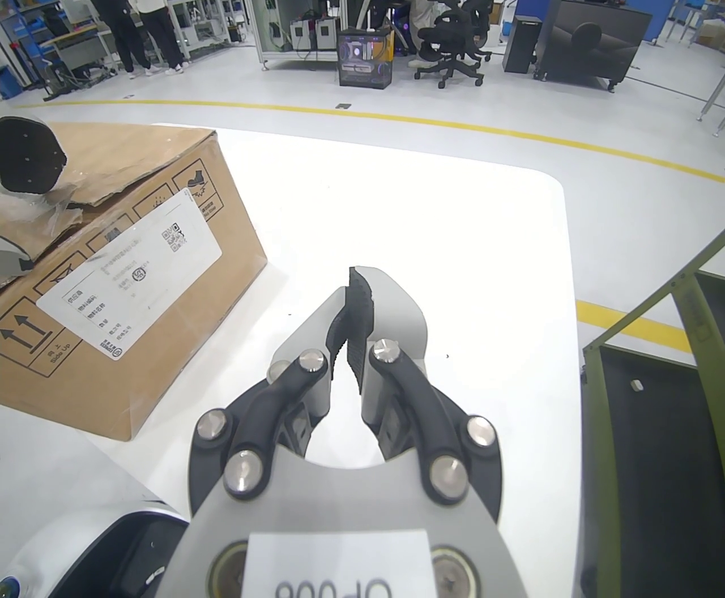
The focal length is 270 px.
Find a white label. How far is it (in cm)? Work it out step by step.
Location: (130, 273)
Edge pixels: (74, 333), (206, 221)
Apparent span = √((206 − 74)² + (333 − 221)²) = 173 px
Real span ≈ 12.2 cm
Distance from the camera = focal length × real span / apparent span = 270 × 12.2 / 173 = 19.0 cm
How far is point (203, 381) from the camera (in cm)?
25.9
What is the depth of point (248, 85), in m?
2.763
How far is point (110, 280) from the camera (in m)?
0.174
